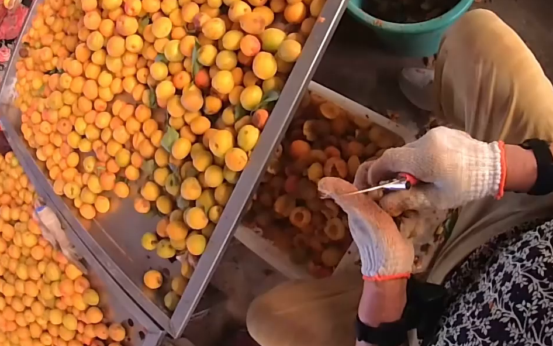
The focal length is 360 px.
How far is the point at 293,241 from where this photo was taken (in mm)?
730

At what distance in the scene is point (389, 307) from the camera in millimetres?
351

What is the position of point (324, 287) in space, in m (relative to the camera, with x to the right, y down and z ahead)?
(0.080, 0.195, 0.583)

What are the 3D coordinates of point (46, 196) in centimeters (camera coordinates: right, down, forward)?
(-56.5, 7.7, 75.6)

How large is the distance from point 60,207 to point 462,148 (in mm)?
800

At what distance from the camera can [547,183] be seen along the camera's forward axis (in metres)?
0.302

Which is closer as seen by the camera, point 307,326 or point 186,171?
point 307,326

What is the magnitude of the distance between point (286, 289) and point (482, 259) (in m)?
0.324

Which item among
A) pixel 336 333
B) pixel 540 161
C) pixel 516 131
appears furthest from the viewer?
pixel 336 333

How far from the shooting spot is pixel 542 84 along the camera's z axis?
351 millimetres

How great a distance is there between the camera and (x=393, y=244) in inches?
13.37

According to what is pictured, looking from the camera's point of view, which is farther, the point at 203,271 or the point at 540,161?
the point at 203,271

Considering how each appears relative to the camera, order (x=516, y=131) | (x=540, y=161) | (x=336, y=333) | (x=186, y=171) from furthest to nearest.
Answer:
(x=186, y=171), (x=336, y=333), (x=516, y=131), (x=540, y=161)

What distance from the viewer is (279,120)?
50.5 cm

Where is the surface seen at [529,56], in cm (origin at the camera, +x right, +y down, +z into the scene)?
(31.8, -13.1, 34.9)

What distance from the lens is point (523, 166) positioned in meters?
0.300

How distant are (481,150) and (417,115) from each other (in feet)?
1.783

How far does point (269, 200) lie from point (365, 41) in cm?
47.7

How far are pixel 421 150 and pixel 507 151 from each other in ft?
0.329

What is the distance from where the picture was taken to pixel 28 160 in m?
0.798

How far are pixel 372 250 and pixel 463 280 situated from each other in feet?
0.432

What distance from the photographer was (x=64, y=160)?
0.750m
